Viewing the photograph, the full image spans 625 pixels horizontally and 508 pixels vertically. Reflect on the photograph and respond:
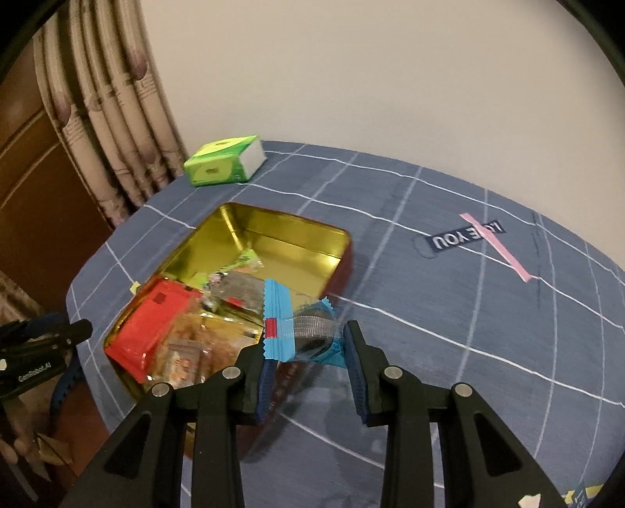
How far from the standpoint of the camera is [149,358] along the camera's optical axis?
0.163 meters

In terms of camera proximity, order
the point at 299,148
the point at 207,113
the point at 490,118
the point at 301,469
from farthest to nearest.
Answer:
the point at 207,113 → the point at 299,148 → the point at 490,118 → the point at 301,469

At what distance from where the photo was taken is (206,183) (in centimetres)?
42.4

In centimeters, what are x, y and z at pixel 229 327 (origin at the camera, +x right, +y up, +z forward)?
(-7.3, -5.4, 19.8)

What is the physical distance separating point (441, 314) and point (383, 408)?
0.177m

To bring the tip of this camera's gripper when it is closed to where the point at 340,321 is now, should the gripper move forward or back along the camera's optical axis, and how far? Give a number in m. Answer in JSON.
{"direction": "forward", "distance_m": 0.091}

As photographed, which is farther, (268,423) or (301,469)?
(268,423)

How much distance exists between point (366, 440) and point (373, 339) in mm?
91

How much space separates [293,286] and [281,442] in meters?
0.154

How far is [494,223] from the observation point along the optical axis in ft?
0.895

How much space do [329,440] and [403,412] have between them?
0.443ft

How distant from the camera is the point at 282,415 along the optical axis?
0.556 feet

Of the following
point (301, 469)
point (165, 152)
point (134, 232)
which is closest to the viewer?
point (301, 469)

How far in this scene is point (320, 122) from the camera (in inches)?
17.05

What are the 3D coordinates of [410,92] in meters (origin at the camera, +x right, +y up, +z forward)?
(0.162, 0.284, 0.296)

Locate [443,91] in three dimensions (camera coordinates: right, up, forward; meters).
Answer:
(0.208, 0.274, 0.263)

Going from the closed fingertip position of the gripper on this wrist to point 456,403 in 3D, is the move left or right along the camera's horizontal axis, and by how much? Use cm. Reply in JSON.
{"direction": "right", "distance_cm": 4.5}

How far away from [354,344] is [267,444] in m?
0.137

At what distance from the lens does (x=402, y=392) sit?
0.216ft

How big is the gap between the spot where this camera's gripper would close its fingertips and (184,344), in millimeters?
97

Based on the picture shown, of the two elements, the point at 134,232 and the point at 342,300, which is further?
the point at 134,232

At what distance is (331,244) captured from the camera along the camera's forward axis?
252 mm

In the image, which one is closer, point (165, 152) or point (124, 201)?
point (124, 201)

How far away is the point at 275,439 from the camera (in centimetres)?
15.6

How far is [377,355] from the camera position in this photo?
0.289 feet

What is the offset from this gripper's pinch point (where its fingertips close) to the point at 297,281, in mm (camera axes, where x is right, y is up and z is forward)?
(-17, 19, 125)

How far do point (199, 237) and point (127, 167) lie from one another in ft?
2.371
